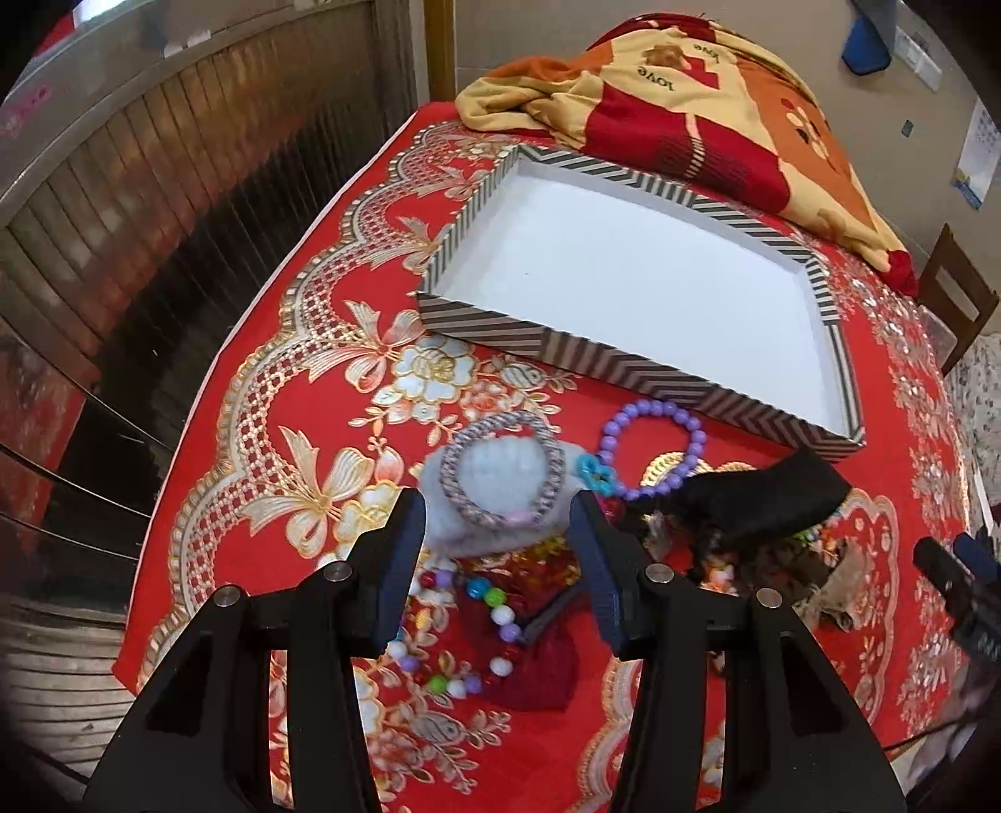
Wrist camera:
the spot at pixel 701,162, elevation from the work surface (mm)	34
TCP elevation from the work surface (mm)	68
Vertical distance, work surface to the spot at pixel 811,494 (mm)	46
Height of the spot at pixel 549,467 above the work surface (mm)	37
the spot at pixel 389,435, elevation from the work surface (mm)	0
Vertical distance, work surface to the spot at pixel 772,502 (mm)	43
